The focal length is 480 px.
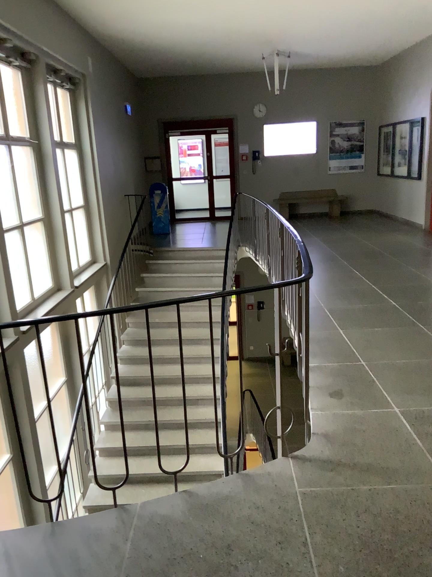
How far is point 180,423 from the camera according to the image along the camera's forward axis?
2.20 m

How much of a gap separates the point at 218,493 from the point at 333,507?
508 mm

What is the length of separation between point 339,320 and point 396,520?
8.25 feet

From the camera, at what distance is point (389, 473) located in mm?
2254

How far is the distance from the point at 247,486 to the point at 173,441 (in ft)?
1.33

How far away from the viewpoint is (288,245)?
401 cm

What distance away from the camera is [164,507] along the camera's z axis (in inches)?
82.4

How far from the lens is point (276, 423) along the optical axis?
96.5 inches

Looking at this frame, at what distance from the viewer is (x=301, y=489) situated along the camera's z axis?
7.15 ft

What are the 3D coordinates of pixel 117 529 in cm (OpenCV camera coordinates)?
(-41, 103, 198)

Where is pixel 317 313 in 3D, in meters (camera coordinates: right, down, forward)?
(0.98, 0.30, 4.56)

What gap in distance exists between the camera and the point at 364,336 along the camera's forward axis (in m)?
3.99

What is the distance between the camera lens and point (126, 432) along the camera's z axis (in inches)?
83.0

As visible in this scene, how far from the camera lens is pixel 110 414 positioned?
2.08 metres

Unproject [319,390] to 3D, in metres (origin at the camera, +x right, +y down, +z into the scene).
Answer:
(0.68, 0.70, 3.10)

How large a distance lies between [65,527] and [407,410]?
1948mm
